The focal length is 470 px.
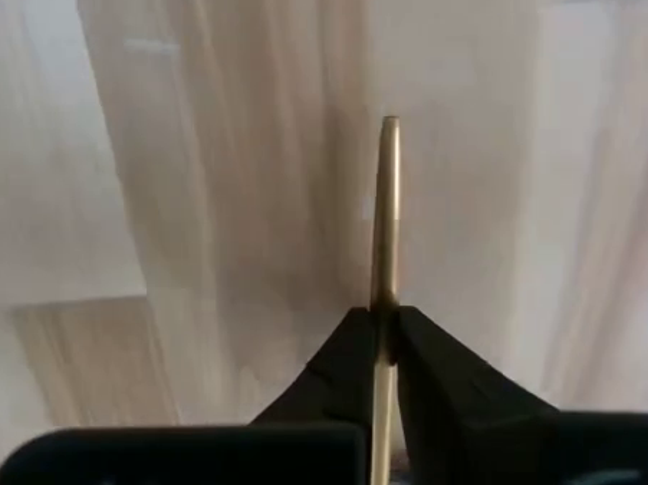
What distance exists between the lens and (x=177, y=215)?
109 mm

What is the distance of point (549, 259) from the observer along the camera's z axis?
11.9cm

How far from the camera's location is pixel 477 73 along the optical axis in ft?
0.33

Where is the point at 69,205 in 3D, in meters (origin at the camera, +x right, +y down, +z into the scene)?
(-0.057, -0.008, 0.106)

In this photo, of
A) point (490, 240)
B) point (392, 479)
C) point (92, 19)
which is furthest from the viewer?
point (392, 479)

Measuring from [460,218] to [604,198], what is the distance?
3.7 centimetres

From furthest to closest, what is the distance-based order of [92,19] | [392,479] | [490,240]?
[392,479] > [490,240] > [92,19]

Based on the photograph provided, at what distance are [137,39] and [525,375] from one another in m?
0.13

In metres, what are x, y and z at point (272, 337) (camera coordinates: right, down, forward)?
(-0.013, 0.025, 0.122)

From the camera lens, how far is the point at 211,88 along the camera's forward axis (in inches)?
3.89

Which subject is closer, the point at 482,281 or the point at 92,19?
the point at 92,19

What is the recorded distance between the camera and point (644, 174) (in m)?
0.11

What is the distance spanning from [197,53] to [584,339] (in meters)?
0.12

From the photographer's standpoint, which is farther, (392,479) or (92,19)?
(392,479)

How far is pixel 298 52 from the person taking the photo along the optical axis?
0.320 ft

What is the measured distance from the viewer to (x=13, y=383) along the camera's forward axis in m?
0.12

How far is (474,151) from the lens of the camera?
0.11 metres

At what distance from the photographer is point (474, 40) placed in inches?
3.88

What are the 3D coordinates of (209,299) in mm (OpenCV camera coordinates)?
(-28, 14, 117)

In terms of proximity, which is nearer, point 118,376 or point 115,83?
point 115,83

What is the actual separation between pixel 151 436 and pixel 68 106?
0.09 meters

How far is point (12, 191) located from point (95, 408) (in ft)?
0.20
